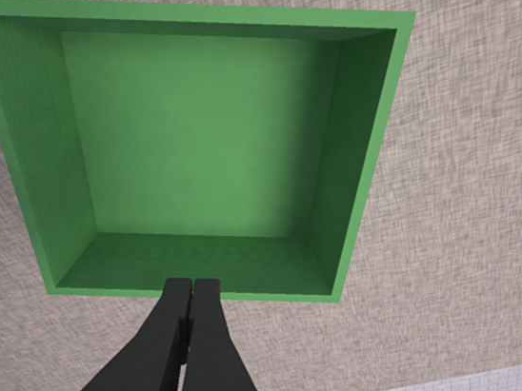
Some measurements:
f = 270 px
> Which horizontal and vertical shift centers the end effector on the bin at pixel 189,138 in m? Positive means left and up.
[0.016, 0.036]
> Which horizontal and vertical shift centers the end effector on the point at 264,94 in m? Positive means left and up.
[-0.039, 0.067]
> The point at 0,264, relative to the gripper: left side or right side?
left
